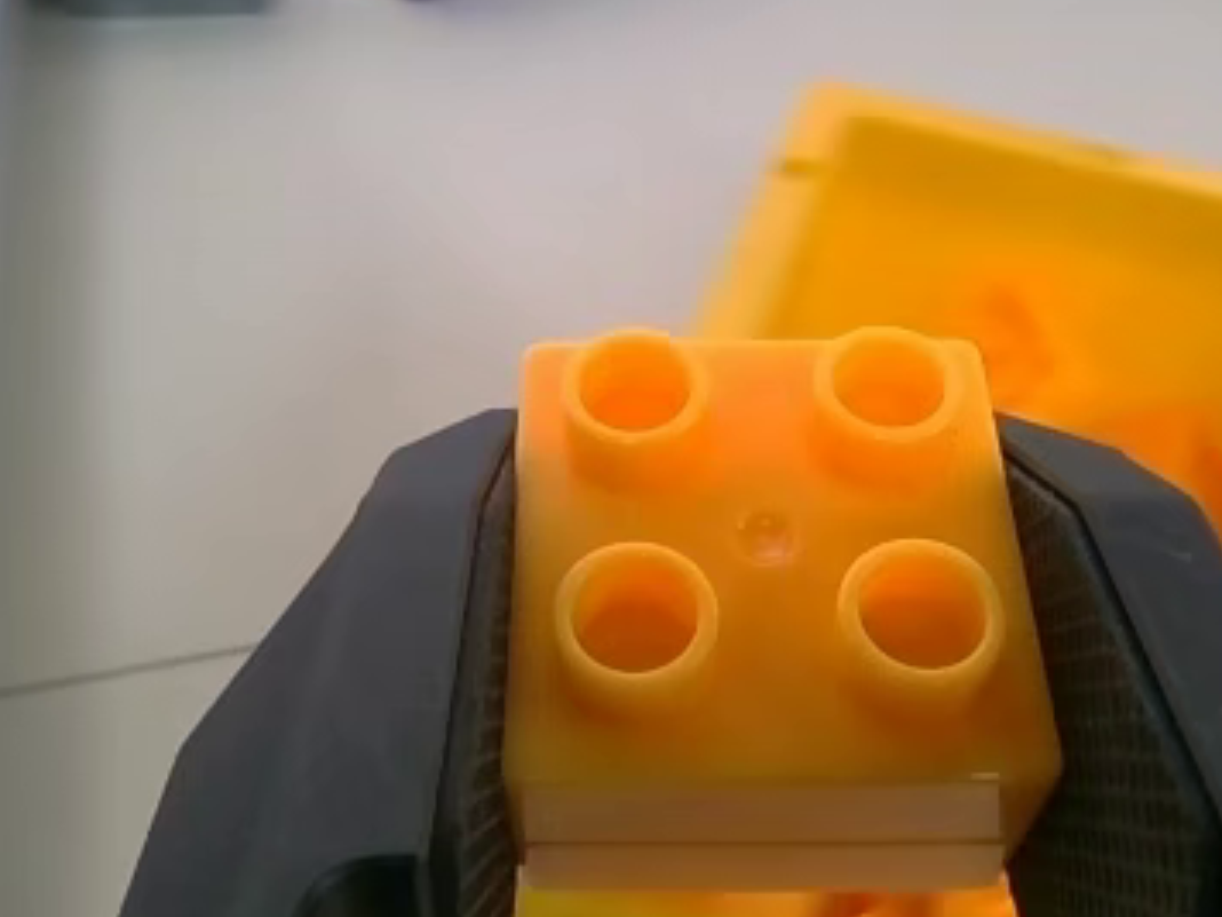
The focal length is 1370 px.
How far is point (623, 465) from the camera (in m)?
0.088
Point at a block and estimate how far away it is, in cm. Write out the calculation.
Pixel: (767, 609)
Endpoints: (782, 341), (782, 891)
Size in the image = 891 - 341 = 550 px
Real size ≈ 3.6 cm
Distance from the camera = focal length * real size / size in the image = 1370 * 3.6 / 550 = 9.0 cm
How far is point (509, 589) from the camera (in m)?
0.084
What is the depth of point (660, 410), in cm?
9.3
